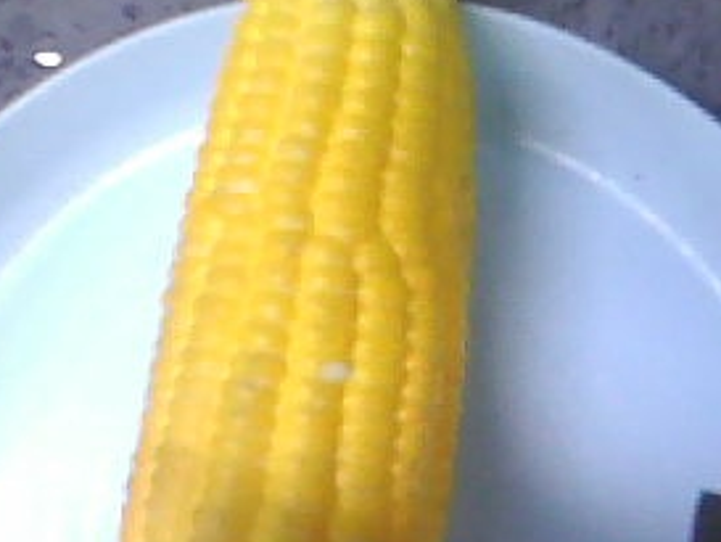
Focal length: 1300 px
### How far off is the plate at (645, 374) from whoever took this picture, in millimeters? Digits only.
216

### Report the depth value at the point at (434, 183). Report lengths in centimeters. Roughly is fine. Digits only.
18

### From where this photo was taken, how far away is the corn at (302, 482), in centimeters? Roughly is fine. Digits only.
17

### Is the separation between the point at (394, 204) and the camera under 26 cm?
yes

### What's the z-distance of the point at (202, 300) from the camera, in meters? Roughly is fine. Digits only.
0.18

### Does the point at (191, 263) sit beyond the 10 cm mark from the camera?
yes

